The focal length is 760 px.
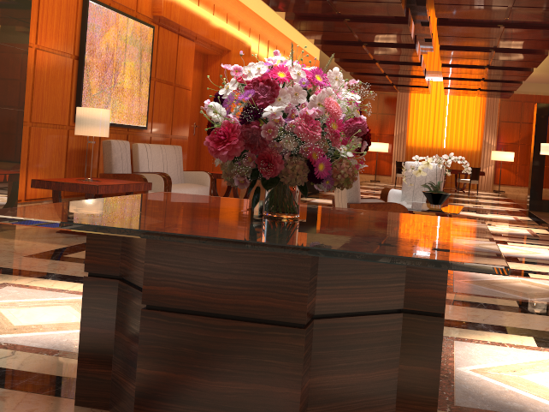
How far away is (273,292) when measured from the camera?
227 cm

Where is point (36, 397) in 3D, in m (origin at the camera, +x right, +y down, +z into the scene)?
(-0.90, 0.72, 2.95)

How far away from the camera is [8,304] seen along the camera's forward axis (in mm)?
4438

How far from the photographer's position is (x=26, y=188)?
7912 millimetres

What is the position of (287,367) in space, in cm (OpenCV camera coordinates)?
(4, 48, 228)

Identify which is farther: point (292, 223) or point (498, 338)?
point (498, 338)

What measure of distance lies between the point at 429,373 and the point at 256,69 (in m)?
1.23

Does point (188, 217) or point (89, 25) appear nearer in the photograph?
point (188, 217)

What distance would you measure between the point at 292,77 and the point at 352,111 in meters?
0.27

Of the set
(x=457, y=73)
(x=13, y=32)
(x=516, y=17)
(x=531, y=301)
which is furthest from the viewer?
(x=457, y=73)

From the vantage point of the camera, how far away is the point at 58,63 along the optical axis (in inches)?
325

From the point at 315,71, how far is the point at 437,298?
3.14ft

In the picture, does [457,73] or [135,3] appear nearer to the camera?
[135,3]

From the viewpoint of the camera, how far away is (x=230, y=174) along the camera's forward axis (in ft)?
9.17

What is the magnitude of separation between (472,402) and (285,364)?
4.30 ft

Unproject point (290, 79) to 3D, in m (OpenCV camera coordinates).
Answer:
(0.06, -0.49, 2.93)

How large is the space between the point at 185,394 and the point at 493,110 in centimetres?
2773

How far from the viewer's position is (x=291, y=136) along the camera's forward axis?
8.90 feet

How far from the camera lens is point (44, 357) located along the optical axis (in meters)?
3.46

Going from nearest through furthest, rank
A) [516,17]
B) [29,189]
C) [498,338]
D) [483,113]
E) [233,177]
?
1. [233,177]
2. [498,338]
3. [29,189]
4. [516,17]
5. [483,113]

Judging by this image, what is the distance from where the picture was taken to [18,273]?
5390mm

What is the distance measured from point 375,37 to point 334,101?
39.8 ft

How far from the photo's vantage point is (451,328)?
4.62m
